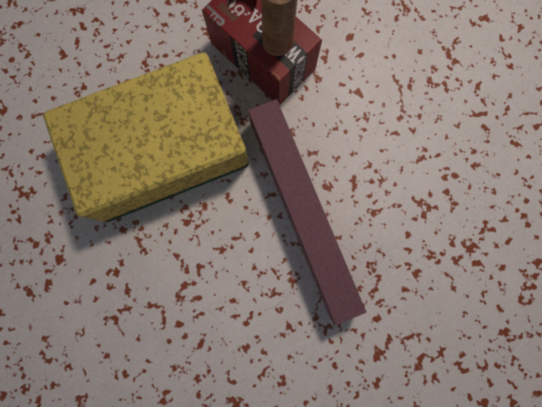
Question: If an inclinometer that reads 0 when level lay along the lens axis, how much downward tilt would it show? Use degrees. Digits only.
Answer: 82

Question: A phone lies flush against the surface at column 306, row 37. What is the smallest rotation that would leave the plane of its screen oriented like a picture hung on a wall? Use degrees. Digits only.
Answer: 90

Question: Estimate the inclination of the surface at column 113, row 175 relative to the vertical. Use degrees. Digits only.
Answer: 90

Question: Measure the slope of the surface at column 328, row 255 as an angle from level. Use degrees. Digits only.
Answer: 0

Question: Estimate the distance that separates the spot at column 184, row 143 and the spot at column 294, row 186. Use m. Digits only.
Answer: 0.070

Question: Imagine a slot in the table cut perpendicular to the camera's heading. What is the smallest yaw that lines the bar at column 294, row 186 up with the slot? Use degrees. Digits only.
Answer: 68

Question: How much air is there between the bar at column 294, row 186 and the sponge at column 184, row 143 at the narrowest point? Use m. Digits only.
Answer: 0.011

